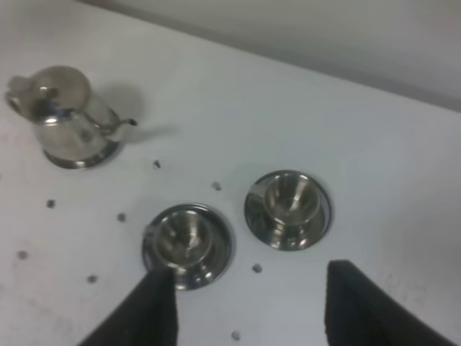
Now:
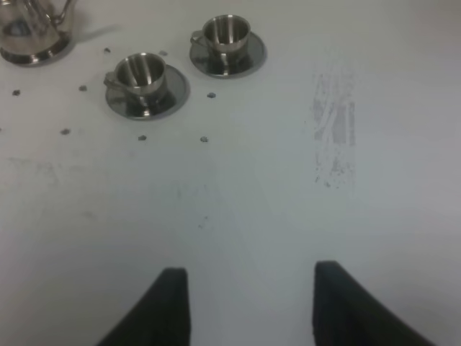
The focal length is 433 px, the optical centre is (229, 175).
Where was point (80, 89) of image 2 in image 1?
[118, 217]
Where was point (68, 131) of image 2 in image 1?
[95, 279]
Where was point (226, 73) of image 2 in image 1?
[279, 243]
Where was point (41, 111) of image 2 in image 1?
[72, 240]
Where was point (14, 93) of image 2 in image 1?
[48, 203]
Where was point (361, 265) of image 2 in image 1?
out of view
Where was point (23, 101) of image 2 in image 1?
[57, 221]
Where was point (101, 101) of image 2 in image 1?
[136, 243]
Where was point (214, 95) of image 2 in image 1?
[260, 269]
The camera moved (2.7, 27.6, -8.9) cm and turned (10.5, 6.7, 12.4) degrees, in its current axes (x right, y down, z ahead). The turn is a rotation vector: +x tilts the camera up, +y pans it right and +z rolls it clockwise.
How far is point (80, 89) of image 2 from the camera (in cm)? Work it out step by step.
In image 1: (118, 217)
Lens distortion: small
With the camera's turn undone = (118, 217) rotated by (-10.5, -6.7, -12.4) degrees = (78, 333)
Disparity in y = 333 - 89 = 244 px
Pixels from centre = 333 - 175 = 158 px
Depth = (focal length · move down - pixels from centre · move ahead) / disparity = (433 · 27.6 - 158 · (-8.9)) / 244 = (11950.8 - (-1406.2)) / 244 = 13357 / 244 = 54.7 cm
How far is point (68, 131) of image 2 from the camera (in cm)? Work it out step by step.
In image 1: (95, 279)
Lens distortion: small
With the camera's turn undone = (95, 279) rotated by (-10.5, -6.7, -12.4) degrees = (64, 410)
Disparity in y = 410 - 131 = 279 px
Pixels from centre = 410 - 175 = 235 px
Depth = (focal length · move down - pixels from centre · move ahead) / disparity = (433 · 27.6 - 235 · (-8.9)) / 279 = (11950.8 - (-2091.5)) / 279 = 14042.3 / 279 = 50.3 cm
